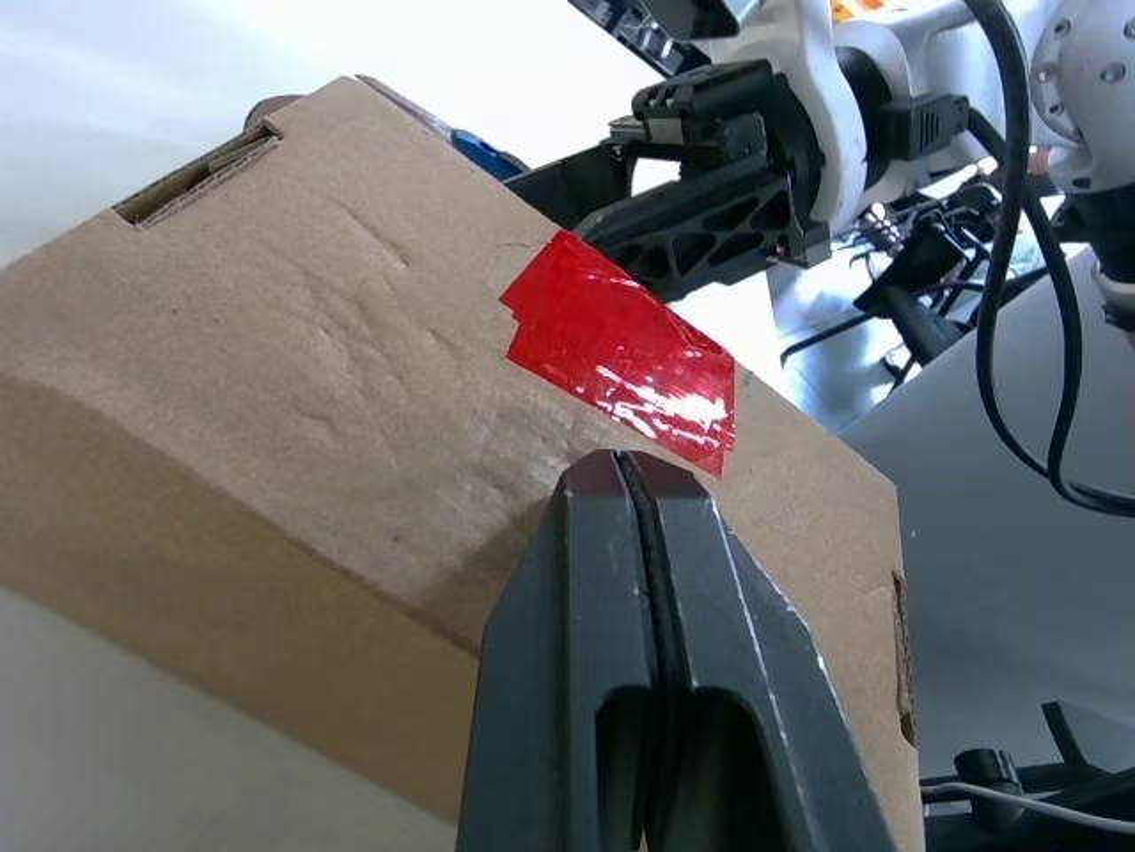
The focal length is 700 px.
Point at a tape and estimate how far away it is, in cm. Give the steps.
Location: (619, 347)
Opposite edges: (515, 278), (735, 435)
Span in pixels = sqrt((735 - 515)^2 + (435 - 278)^2) = 270 px
Physical span: about 4.9 cm
Distance = focal length * physical span / span in pixels = 700 * 4.9 / 270 = 12.7 cm
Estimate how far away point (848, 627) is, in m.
0.12
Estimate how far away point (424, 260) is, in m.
0.11
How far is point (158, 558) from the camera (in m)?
0.09
